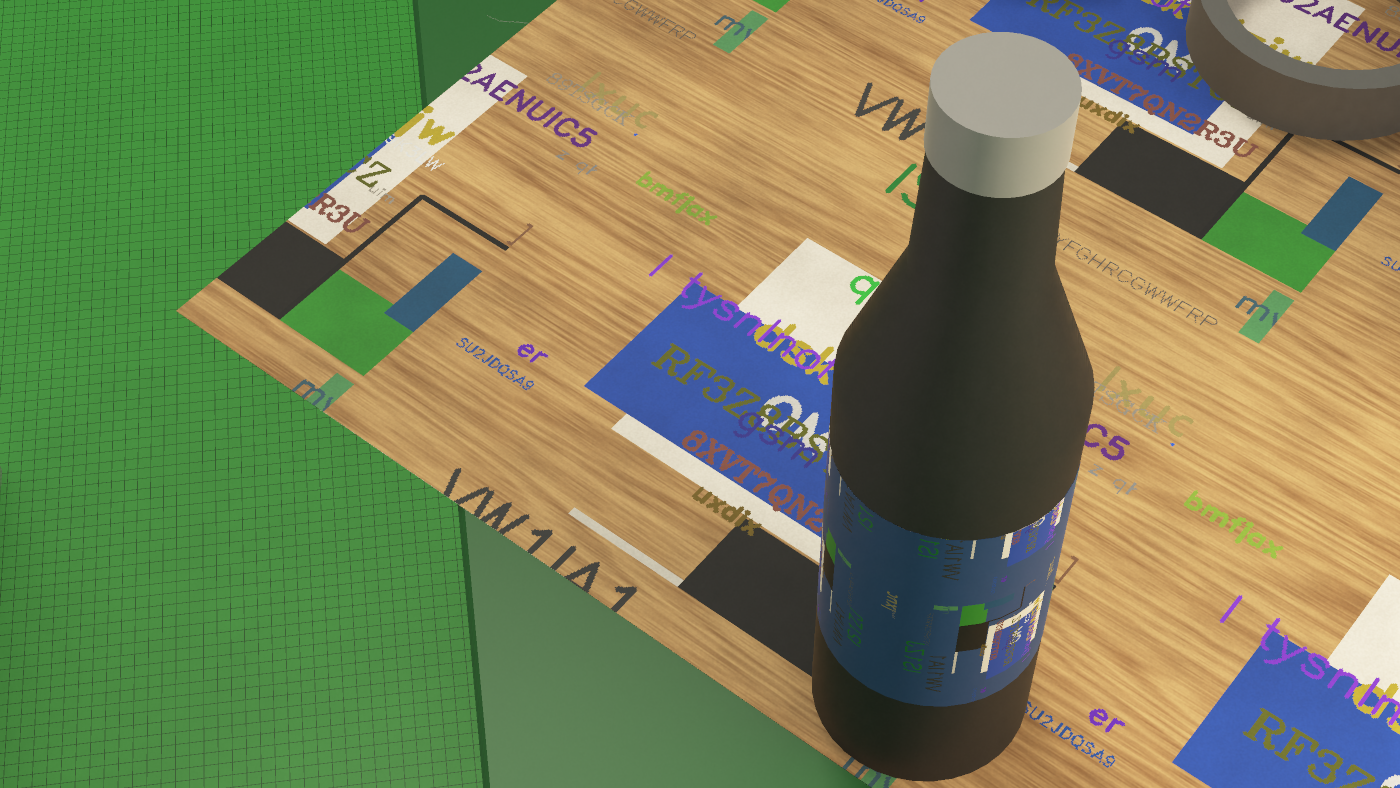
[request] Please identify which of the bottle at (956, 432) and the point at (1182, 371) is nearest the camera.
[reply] bottle at (956, 432)
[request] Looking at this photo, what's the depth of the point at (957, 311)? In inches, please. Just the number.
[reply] 19
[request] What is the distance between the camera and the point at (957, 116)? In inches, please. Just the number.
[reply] 17
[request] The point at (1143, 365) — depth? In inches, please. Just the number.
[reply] 28
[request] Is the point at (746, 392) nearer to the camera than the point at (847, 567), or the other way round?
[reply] point at (847, 567)
